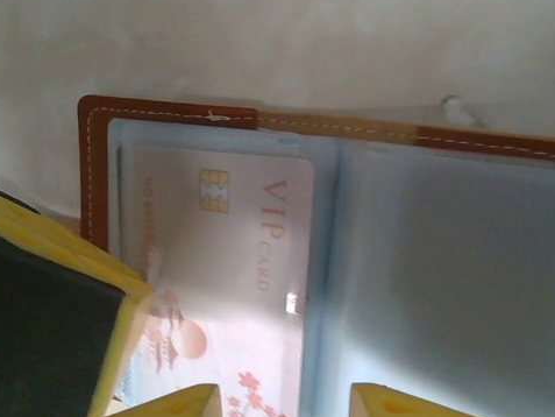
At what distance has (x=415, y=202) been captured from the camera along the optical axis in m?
0.11

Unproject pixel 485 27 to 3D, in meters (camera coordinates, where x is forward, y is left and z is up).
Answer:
(0.109, -0.049, 0.043)

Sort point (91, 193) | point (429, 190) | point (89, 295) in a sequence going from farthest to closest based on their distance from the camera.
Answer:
point (91, 193), point (429, 190), point (89, 295)

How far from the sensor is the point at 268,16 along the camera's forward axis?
0.12m

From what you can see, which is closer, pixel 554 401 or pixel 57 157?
pixel 554 401

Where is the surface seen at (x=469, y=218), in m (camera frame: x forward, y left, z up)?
(0.109, -0.046, -0.002)

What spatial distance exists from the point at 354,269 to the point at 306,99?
0.05 meters

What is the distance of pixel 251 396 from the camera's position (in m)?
0.13

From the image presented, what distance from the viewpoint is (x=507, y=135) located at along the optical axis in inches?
4.27

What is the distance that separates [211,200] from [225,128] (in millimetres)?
20

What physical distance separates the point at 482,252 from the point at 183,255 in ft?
0.26

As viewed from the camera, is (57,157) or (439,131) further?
(57,157)

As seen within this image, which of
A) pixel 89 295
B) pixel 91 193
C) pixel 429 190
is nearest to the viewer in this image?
pixel 89 295

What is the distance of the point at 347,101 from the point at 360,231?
3.4cm

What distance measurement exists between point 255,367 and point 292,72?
0.271ft

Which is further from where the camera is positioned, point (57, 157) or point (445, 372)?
point (57, 157)

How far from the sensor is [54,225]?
0.13 metres

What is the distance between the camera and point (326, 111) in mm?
123

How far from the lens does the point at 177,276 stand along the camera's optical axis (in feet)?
0.43

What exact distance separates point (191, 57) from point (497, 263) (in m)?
0.10

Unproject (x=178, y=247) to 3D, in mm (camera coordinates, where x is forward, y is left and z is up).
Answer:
(131, 28, -11)

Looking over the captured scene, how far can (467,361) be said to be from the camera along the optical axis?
0.373ft

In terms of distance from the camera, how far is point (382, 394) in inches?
3.21
